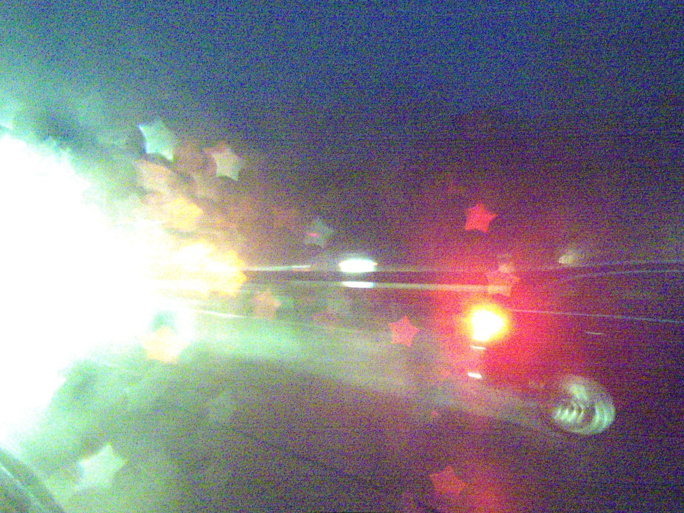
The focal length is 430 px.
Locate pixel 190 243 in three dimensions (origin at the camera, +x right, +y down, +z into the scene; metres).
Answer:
(-10.18, -0.82, 28.80)

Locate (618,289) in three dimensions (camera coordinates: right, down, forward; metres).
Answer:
(2.23, 0.26, 3.38)

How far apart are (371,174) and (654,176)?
1819 cm

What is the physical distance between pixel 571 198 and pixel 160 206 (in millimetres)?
58871

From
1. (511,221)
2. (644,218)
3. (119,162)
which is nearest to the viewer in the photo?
(644,218)

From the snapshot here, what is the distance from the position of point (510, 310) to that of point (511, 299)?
0.72 ft

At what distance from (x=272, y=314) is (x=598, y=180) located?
20504mm

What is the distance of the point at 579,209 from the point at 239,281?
2057 centimetres

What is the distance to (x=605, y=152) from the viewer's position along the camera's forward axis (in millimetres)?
22883

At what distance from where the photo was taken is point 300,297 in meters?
10.8

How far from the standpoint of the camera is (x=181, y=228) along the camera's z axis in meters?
29.4

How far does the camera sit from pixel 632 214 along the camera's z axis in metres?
25.1

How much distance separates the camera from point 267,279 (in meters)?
13.8

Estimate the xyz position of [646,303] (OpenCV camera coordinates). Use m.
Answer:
(2.34, 0.35, 3.22)

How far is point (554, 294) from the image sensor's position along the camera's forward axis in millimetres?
3787

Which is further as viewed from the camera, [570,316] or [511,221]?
[511,221]

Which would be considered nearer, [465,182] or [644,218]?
[644,218]

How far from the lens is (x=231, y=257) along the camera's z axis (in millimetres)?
29151

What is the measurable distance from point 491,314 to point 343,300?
20.1 ft

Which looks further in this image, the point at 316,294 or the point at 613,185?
the point at 613,185

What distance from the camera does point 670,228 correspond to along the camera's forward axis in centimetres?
2058

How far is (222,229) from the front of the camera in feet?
94.1

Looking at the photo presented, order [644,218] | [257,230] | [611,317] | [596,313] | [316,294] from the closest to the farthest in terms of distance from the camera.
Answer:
[611,317] < [596,313] < [316,294] < [644,218] < [257,230]
